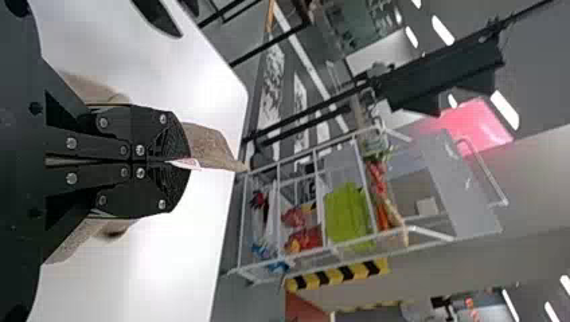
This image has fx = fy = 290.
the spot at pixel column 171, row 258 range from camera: 0.47m.
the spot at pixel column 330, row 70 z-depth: 8.02m.
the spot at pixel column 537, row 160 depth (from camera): 1.88m.
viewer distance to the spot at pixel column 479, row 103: 2.39m.
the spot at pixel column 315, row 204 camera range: 2.63m.
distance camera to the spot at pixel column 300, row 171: 2.89m.
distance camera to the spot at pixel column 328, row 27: 10.21m.
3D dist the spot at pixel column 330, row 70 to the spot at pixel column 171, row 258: 8.09m.
